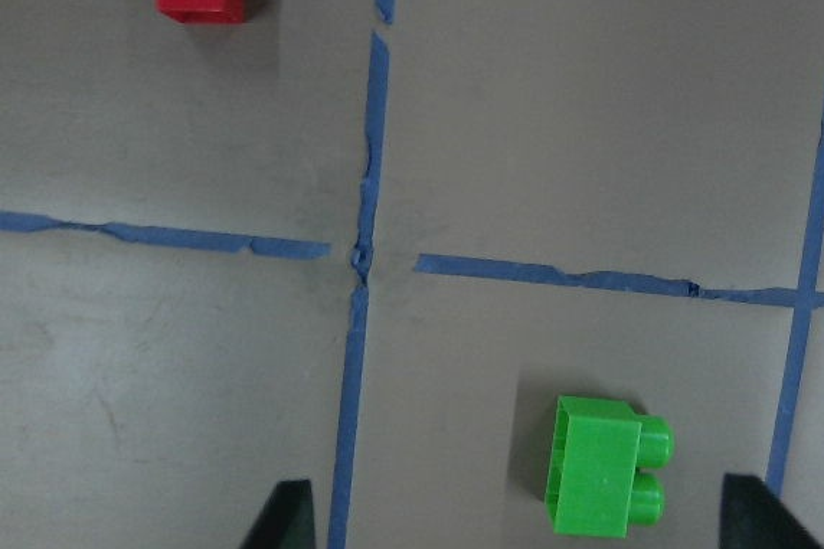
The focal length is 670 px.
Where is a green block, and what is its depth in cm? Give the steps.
Pixel: (597, 494)
Opposite edges: (600, 537), (618, 401)
Size in the image = sqrt((618 - 600)^2 + (537 - 401)^2) = 137 px
Actual size ≈ 6.9 cm
Distance = focal length * actual size / size in the image = 670 * 6.9 / 137 = 33.7 cm
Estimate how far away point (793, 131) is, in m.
0.351
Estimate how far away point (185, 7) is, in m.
0.307
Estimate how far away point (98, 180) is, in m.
0.347
